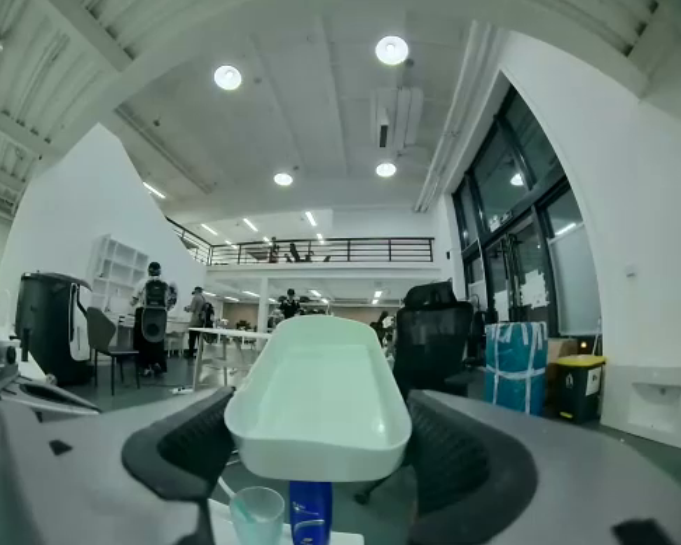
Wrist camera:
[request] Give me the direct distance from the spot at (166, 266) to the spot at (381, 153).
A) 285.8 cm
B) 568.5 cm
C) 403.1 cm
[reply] B
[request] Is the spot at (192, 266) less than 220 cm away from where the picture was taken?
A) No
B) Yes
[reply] A
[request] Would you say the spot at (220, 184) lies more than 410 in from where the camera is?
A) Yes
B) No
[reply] B
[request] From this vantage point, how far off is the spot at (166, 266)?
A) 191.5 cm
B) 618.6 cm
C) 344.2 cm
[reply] C
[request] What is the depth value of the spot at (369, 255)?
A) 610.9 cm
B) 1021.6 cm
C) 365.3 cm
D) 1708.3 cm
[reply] A
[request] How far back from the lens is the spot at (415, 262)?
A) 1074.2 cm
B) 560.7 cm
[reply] B
